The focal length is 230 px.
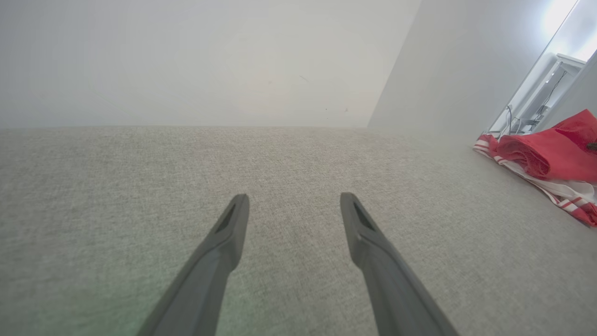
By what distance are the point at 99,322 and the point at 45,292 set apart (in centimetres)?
2.8

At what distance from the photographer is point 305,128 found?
12.10 inches

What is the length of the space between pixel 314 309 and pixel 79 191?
15.1cm

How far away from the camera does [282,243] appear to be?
0.134 metres

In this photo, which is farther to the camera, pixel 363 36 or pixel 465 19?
pixel 465 19

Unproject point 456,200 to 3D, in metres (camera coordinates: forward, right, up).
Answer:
(0.223, 0.156, -0.032)

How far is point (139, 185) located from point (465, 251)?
236 millimetres

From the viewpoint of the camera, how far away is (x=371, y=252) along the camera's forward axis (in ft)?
0.241

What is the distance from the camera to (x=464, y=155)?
357mm

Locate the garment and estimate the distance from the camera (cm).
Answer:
(544,154), 31.9 cm

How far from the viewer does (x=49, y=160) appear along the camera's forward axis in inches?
5.96

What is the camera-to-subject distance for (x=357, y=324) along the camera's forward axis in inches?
4.19

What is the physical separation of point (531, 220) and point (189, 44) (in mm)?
515

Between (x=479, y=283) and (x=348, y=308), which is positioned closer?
(x=348, y=308)

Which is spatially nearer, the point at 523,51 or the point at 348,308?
the point at 348,308

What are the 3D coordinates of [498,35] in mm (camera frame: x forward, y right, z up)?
(846, 754, 502)

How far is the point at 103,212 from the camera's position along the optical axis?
0.407 feet

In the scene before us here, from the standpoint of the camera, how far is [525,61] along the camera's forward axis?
1036 millimetres
